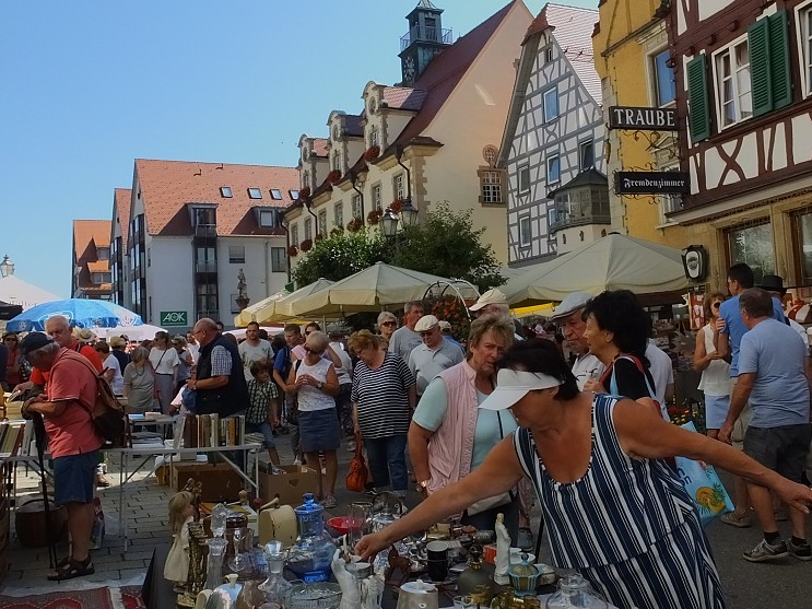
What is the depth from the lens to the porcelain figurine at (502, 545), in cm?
306.1
